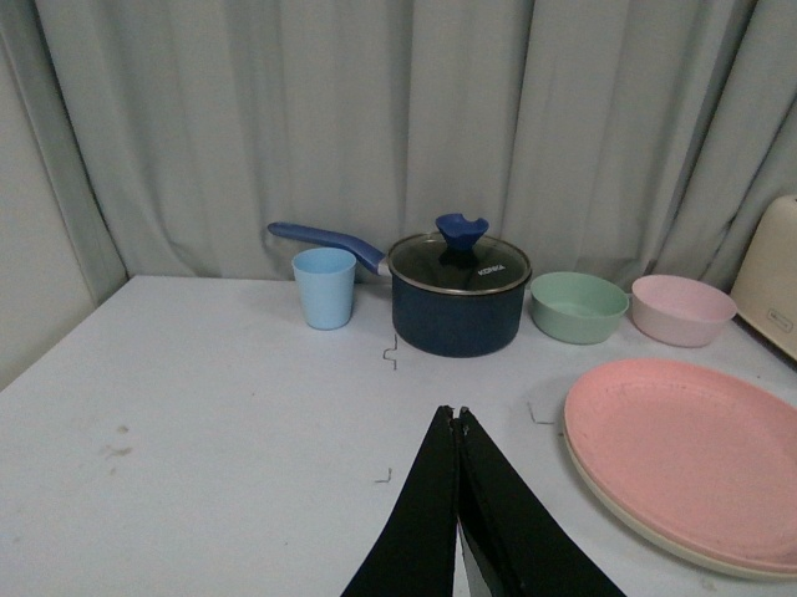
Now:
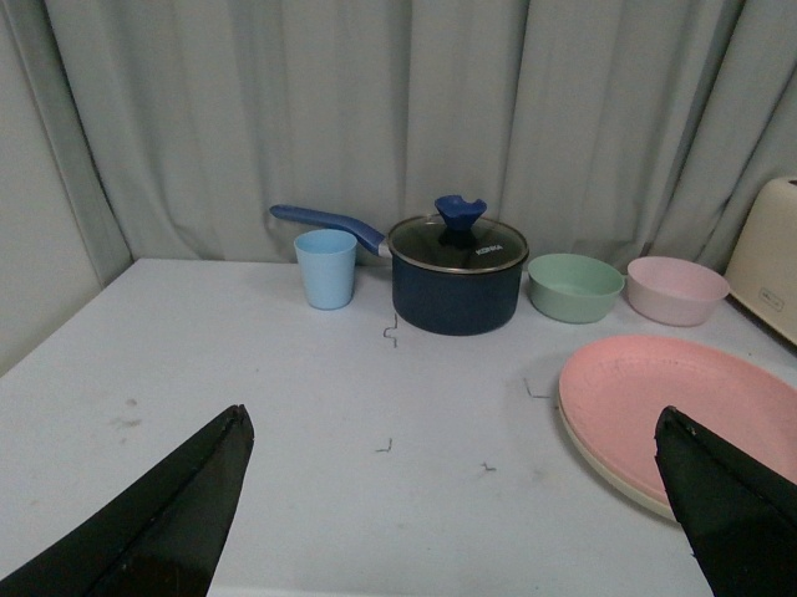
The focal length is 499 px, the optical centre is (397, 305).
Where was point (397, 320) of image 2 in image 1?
[397, 341]
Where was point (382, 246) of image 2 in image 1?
[382, 265]
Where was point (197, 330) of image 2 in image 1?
[192, 351]
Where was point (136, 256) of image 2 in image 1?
[131, 274]
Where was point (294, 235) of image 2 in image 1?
[292, 253]
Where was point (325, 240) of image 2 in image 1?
[324, 259]
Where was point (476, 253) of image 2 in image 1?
[478, 273]
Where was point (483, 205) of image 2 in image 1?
[485, 224]
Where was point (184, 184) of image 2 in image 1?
[180, 201]
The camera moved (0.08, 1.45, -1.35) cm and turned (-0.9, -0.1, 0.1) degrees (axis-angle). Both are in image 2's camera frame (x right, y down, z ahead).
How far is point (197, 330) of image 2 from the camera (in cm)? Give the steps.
In image 1: (192, 351)
Lens distortion: small
Corrected for the turn = (192, 351) rotated by (0.9, 0.1, -0.1) degrees = (193, 343)
Parallax in y = 343 - 330 = 13 px
Pixels from centre = 343 - 305 = 38 px
Depth = (focal length * move down - pixels from centre * move ahead) / parallax = (499 * 1.45 - 38 * (-1.35)) / 13 = (723.55 - (-51.3)) / 13 = 774.85 / 13 = 59.6 cm
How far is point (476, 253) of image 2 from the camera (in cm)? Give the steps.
In image 1: (478, 273)
Lens distortion: small
Corrected for the turn = (478, 273) rotated by (0.9, 0.1, -0.1) degrees = (479, 265)
Parallax in y = 265 - 253 = 12 px
Pixels from centre = 265 - 305 = -40 px
Depth = (focal length * move down - pixels from centre * move ahead) / parallax = (499 * 1.45 - (-40) * (-1.35)) / 12 = (723.55 - 54) / 12 = 669.55 / 12 = 55.8 cm
